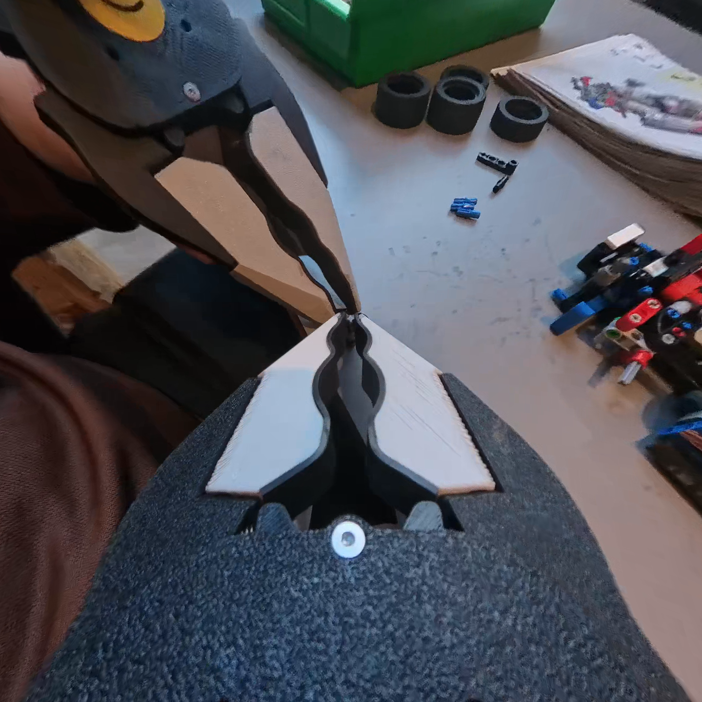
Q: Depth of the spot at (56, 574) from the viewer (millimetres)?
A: 98 mm.
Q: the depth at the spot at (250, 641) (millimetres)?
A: 41 mm.
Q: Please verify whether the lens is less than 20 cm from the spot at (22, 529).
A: Yes.
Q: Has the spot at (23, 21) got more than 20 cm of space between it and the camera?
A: No.
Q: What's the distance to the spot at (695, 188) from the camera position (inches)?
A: 8.1 in.
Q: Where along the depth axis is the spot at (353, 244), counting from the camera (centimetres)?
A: 19.8 cm.
